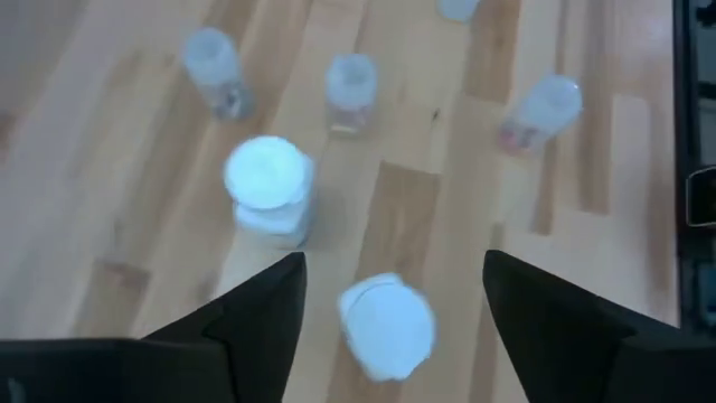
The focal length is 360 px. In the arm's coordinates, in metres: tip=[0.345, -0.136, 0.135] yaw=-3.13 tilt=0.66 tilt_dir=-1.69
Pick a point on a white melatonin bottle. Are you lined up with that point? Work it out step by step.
White melatonin bottle: at (386, 326)
Spot straight below the gripper: (372, 285)
Gap right in the image ≈ 0.006 m
Gap up in the image ≈ -0.018 m
Image right, in the arm's axes = (cos(yaw), sin(yaw)) = (cos(-3.13), sin(-3.13)) = (-1.000, -0.012)
Image up, in the arm's axes = (-sin(yaw), cos(yaw)) = (0.012, -1.000)
Move = gap right * image right + gap up * image up = 0.006 * (-1.000, -0.012) + (-0.018) * (0.012, -1.000) = (-0.006, 0.018) m
New position = tip + move = (0.345, -0.136) + (-0.006, 0.018) = (0.339, -0.118) m
Length of the move = sqrt((-0.006)^2 + 0.018^2) = 0.019 m
Lined up (within 0.02 m)? 0.019 < 0.02, so yes
